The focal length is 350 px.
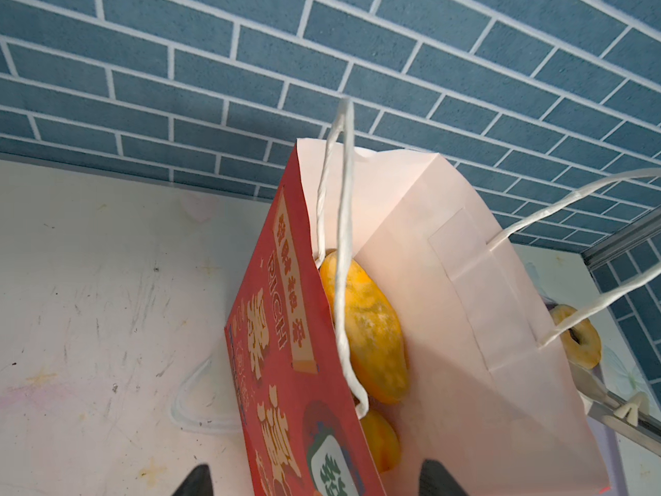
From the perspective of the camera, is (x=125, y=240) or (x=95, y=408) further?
(x=125, y=240)

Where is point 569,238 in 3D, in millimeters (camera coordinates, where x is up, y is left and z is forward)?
(14, -517, 782)

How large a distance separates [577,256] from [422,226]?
704 mm

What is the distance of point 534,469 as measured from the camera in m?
0.180

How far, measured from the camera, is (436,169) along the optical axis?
245 mm

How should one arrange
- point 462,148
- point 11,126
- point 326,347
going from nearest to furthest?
1. point 326,347
2. point 11,126
3. point 462,148

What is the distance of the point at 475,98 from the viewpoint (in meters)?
0.458

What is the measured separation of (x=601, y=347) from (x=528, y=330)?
2.016 feet

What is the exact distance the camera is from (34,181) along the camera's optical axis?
41.9 centimetres

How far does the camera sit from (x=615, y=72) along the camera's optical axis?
0.460 metres

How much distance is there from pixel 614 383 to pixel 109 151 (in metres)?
0.881

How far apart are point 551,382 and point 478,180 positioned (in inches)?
17.74

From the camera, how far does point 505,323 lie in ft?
0.706

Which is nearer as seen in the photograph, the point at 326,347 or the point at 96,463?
the point at 326,347

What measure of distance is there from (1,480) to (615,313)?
104.9cm

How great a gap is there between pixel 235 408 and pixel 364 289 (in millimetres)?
197

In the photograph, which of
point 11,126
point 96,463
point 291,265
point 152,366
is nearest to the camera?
point 291,265

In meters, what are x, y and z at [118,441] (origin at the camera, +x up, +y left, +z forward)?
(-0.174, 0.205, 0.314)

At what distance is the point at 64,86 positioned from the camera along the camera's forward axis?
1.239 ft

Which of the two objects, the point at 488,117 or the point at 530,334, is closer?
the point at 530,334

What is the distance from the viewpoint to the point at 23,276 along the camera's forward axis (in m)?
0.360

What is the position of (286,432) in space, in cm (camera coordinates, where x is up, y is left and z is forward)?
(-10.7, 2.8, 20.7)

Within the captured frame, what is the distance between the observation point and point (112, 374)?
0.342 m
